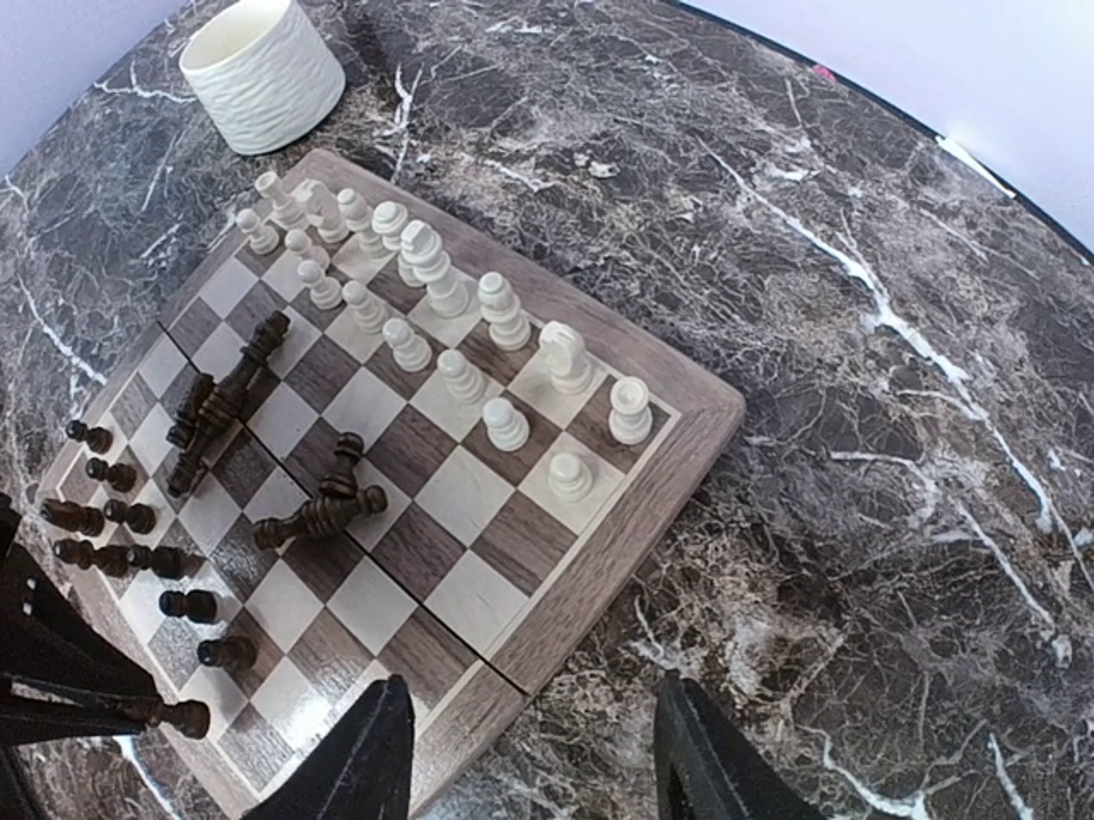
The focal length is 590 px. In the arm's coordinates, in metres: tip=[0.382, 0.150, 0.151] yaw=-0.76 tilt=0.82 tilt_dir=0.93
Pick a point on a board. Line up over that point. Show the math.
Board: pixel (465, 590)
Where the gripper would land: (581, 662)
Gap right in the picture ≈ -0.042 m
Gap up in the picture ≈ 0.030 m
Picture right, in the arm's axes = (cos(yaw), sin(yaw)) = (cos(-0.76), sin(-0.76)) = (0.725, -0.689)
Picture up, in the arm's axes = (-sin(yaw), cos(yaw)) = (0.689, 0.725)
Move = gap right * picture right + gap up * picture up = -0.042 * (0.725, -0.689) + 0.030 * (0.689, 0.725) = (-0.010, 0.051) m
Goal = tip + move = (0.382, 0.150) + (-0.010, 0.051) = (0.372, 0.201) m
Length of the move = sqrt((-0.010)^2 + 0.051^2) = 0.052 m
Already lined up (within 0.02 m)? 0.052 >= 0.02, so no
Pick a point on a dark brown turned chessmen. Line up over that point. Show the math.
Dark brown turned chessmen: pixel (70, 516)
Where the gripper would land: (581, 662)
Gap right in the picture ≈ -0.252 m
Gap up in the picture ≈ 0.050 m
Picture right, in the arm's axes = (cos(yaw), sin(yaw)) = (cos(-0.76), sin(-0.76)) = (0.725, -0.689)
Picture up, in the arm's axes = (-sin(yaw), cos(yaw)) = (0.689, 0.725)
Move = gap right * picture right + gap up * picture up = -0.252 * (0.725, -0.689) + 0.050 * (0.689, 0.725) = (-0.148, 0.210) m
Goal = tip + move = (0.382, 0.150) + (-0.148, 0.210) = (0.234, 0.360) m
Length of the move = sqrt((-0.148)^2 + 0.210^2) = 0.257 m
Already lined up (within 0.02 m)? 0.257 >= 0.02, so no
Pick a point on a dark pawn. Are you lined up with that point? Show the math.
Dark pawn: pixel (96, 439)
Where the gripper would land: (581, 662)
Gap right in the picture ≈ -0.257 m
Gap up in the picture ≈ 0.096 m
Picture right, in the arm's axes = (cos(yaw), sin(yaw)) = (cos(-0.76), sin(-0.76)) = (0.725, -0.689)
Picture up, in the arm's axes = (-sin(yaw), cos(yaw)) = (0.689, 0.725)
Move = gap right * picture right + gap up * picture up = -0.257 * (0.725, -0.689) + 0.096 * (0.689, 0.725) = (-0.120, 0.247) m
Goal = tip + move = (0.382, 0.150) + (-0.120, 0.247) = (0.262, 0.397) m
Length of the move = sqrt((-0.120)^2 + 0.247^2) = 0.275 m
Lined up (within 0.02 m)? 0.275 >= 0.02, so no
